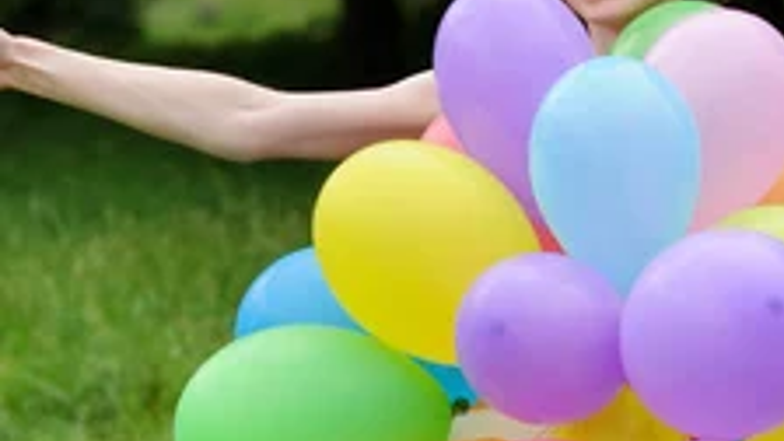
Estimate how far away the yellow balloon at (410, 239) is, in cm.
278.3
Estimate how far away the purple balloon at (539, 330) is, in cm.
267.4
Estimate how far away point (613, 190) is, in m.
2.70
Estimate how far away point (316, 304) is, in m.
3.08
